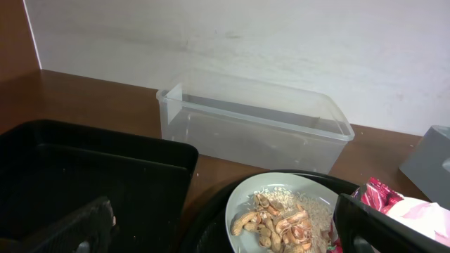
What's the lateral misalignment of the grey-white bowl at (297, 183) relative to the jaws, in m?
For the grey-white bowl at (297, 183): 0.113 meters to the right.
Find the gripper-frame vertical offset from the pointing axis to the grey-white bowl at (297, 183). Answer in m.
The up/down move of the end effector in its own frame that lines it up with the grey-white bowl at (297, 183) is 0.163 meters down.
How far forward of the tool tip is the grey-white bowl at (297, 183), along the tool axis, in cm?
20.9 centimeters.
